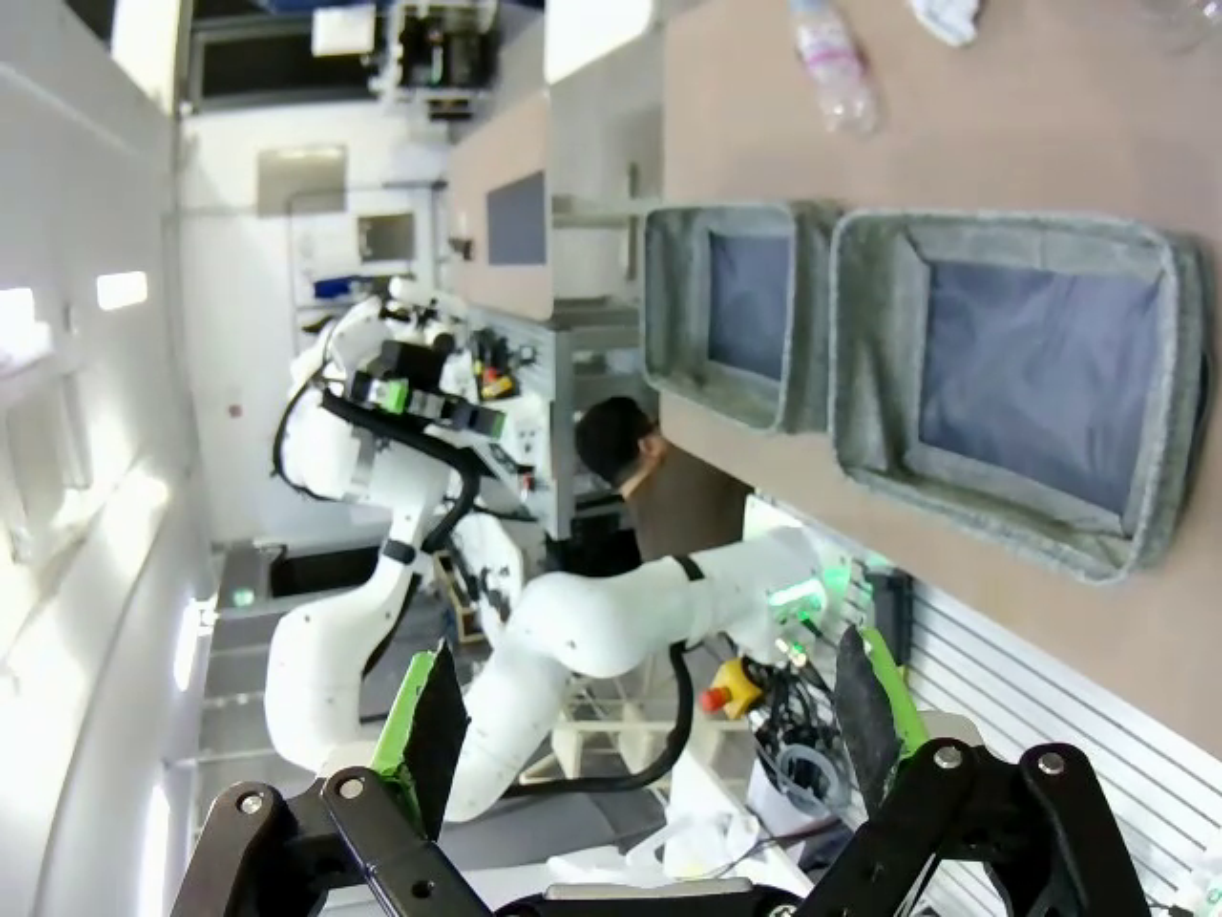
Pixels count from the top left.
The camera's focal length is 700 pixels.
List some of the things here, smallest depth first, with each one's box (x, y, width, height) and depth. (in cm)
gray fabric storage bin: [831, 210, 376, 375]; 45.1 cm
clear plastic bottle: [789, 0, 89, 134]; 52.5 cm
gray fabric storage bin: [642, 203, 196, 229]; 79.4 cm
red emergency stop button: [699, 686, 34, 27]; 109.7 cm

